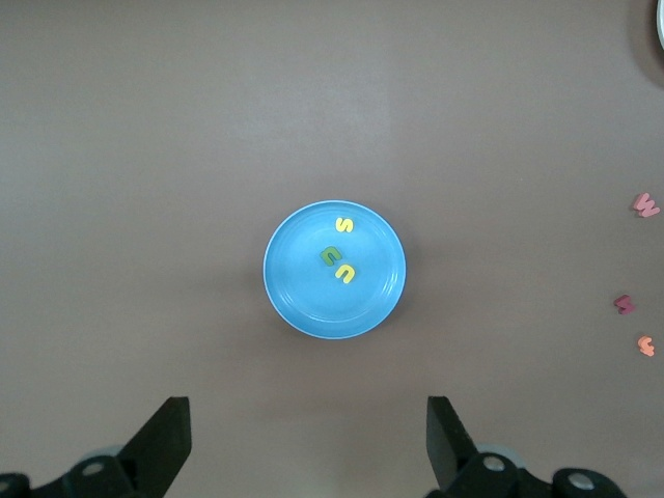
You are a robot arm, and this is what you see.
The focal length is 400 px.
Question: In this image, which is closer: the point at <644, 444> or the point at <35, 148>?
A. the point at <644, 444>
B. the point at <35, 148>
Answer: B. the point at <35, 148>

